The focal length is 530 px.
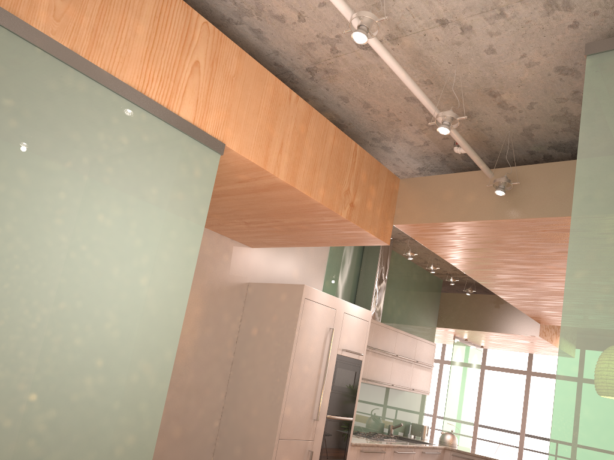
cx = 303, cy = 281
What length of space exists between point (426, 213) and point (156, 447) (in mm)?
2953

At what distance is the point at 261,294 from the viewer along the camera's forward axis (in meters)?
5.12

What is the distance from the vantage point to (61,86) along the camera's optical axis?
87.1 inches

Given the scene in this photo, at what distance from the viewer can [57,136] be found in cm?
221

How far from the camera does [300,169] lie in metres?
3.40

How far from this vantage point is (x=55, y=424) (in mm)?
2230

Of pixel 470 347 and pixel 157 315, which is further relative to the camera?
pixel 470 347

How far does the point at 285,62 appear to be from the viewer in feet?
11.2

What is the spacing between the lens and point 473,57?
9.89ft

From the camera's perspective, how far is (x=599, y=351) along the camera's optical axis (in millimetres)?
2221

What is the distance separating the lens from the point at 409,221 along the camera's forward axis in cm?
422

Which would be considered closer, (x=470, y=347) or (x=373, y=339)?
(x=373, y=339)

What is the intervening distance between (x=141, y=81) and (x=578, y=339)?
7.54 feet

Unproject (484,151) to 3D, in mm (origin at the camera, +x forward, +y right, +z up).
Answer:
(4073, 1399, 1003)

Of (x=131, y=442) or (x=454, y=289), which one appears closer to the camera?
(x=131, y=442)

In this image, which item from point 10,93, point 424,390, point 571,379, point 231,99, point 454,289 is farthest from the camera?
point 454,289

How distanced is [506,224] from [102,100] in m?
2.82

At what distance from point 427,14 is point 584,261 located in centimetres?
148

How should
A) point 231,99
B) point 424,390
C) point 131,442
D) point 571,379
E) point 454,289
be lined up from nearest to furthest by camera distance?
point 571,379, point 131,442, point 231,99, point 424,390, point 454,289

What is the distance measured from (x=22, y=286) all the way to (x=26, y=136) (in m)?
0.60

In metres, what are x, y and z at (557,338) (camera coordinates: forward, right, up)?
(8.18, 3.93, -0.89)

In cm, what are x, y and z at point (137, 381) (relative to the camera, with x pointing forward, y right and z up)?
(253, -79, -48)

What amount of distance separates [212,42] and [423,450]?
552 cm
